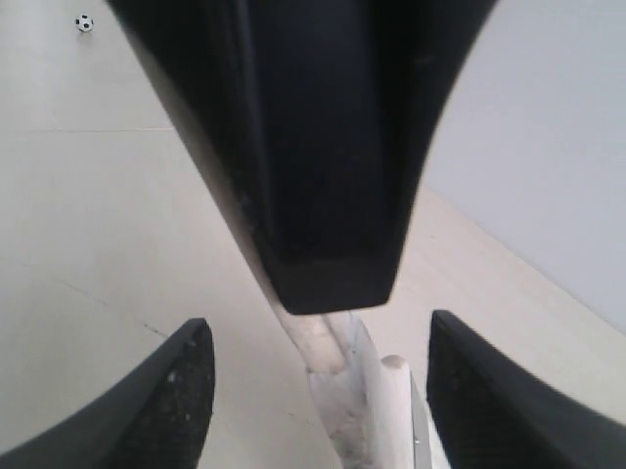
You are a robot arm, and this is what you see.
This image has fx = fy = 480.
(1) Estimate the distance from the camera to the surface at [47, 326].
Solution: about 12.6 in
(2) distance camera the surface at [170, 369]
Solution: about 3.5 in
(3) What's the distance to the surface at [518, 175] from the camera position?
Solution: about 18.9 in
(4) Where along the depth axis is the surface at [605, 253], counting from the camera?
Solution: about 16.3 in
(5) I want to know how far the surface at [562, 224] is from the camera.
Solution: about 17.5 in
